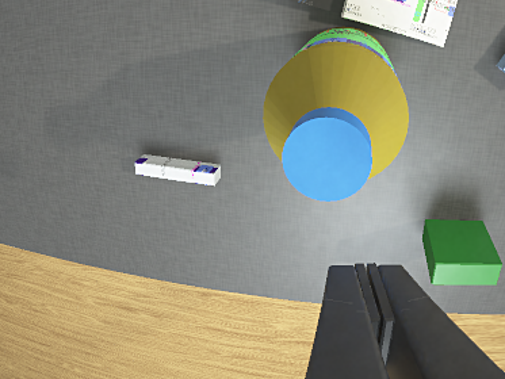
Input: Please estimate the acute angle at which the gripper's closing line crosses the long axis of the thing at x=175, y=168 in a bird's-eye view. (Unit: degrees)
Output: 3°
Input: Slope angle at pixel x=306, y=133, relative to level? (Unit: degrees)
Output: 1°
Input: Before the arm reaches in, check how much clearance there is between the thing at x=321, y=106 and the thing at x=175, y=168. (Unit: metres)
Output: 0.085 m
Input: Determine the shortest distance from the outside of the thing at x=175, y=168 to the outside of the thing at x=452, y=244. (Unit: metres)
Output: 0.162 m
